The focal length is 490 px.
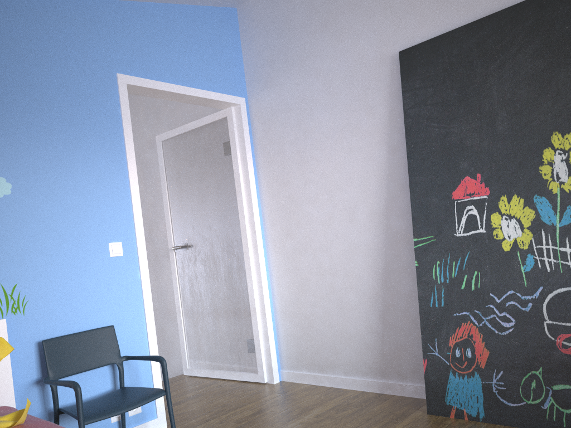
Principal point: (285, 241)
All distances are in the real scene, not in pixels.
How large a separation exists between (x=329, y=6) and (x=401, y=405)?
2.50m

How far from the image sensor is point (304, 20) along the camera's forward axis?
330 cm

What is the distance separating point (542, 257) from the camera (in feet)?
7.47

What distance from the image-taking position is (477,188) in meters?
2.49

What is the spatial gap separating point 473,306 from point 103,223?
6.69 feet

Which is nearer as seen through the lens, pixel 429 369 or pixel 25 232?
pixel 25 232

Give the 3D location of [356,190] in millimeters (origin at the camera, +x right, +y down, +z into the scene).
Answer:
(446, -318, 3122)

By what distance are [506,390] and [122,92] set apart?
265cm

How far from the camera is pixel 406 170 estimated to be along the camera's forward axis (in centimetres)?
287

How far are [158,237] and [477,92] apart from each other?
10.3ft

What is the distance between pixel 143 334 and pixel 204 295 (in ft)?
3.73

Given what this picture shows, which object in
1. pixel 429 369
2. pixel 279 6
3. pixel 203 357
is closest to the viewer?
pixel 429 369

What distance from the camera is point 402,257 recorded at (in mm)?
2933

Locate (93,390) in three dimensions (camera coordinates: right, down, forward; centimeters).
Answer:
(-102, 80, 264)

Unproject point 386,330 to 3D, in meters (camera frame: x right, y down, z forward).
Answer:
(0.62, 0.55, 3.04)

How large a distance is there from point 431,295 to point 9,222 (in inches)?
85.9

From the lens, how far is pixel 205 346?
159 inches

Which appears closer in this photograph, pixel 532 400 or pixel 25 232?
pixel 532 400

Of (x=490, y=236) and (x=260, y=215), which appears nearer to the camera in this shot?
(x=490, y=236)

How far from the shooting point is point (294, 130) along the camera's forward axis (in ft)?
11.3

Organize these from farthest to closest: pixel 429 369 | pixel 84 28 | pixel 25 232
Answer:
pixel 84 28 → pixel 429 369 → pixel 25 232

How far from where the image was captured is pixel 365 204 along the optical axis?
10.1 feet

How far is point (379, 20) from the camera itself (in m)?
2.93
